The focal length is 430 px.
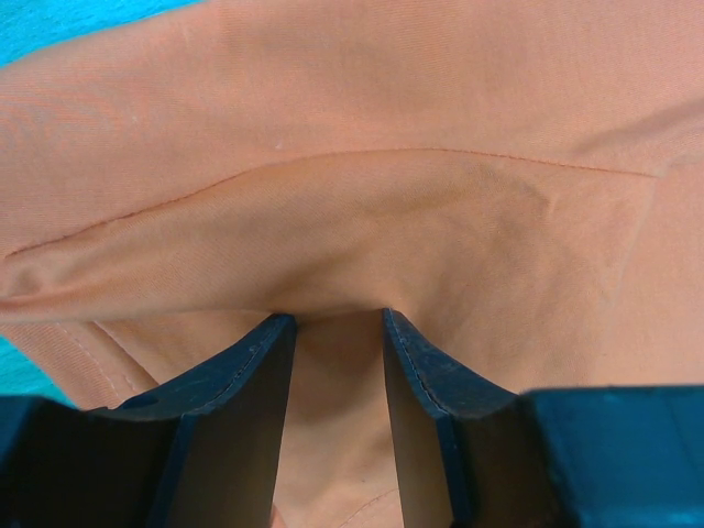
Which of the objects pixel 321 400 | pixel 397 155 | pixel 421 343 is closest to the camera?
pixel 421 343

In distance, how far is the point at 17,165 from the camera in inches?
4.51

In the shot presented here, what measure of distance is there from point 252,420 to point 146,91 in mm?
89

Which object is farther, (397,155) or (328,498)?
(328,498)

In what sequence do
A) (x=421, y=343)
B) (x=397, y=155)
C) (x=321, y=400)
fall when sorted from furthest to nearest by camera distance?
(x=321, y=400)
(x=397, y=155)
(x=421, y=343)

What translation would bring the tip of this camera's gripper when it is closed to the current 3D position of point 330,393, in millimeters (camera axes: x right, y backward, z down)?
(-3, -3, 27)

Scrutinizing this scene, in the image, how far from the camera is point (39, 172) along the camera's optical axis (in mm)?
116

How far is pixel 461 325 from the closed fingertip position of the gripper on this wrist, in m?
0.043

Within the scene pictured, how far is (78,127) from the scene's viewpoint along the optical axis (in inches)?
4.45

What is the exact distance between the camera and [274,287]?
13.5 centimetres

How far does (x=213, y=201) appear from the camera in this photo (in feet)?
0.401

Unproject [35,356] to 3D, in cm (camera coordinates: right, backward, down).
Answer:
(-10.5, -14.0, 2.9)

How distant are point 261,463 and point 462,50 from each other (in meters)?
0.122

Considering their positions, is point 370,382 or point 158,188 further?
point 370,382

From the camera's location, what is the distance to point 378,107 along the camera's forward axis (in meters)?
0.126

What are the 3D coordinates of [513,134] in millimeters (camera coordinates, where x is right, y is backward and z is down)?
(49, -133, -42)

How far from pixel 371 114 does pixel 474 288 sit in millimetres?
66

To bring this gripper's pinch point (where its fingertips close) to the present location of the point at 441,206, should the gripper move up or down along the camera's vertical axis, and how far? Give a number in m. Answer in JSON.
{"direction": "up", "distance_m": 0.037}

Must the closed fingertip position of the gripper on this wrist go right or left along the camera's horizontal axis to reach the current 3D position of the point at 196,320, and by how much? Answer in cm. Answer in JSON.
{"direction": "left", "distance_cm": 4.6}

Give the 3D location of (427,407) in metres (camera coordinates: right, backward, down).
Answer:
(0.011, -0.066, 0.021)

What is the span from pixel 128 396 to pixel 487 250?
0.427 ft

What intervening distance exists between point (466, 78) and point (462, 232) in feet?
0.154

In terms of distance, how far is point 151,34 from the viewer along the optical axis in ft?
0.355

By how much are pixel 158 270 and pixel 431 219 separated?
84mm

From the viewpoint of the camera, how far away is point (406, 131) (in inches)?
5.09

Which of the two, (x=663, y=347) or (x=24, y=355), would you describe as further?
(x=663, y=347)

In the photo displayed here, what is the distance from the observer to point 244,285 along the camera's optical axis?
0.431 feet
